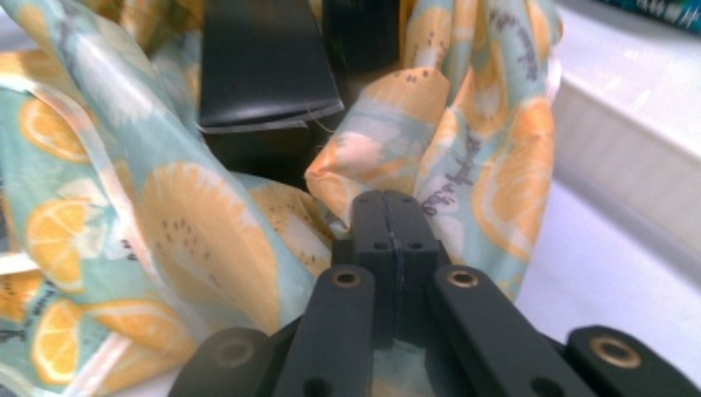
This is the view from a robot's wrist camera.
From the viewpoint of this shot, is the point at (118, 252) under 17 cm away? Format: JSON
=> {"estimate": true}
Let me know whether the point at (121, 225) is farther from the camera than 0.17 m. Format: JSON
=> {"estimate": false}
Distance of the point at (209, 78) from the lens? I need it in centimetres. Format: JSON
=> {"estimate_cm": 13.3}
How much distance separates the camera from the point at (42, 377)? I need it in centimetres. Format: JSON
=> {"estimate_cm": 11.1}
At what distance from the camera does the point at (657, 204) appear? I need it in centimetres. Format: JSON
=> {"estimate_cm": 13.8}
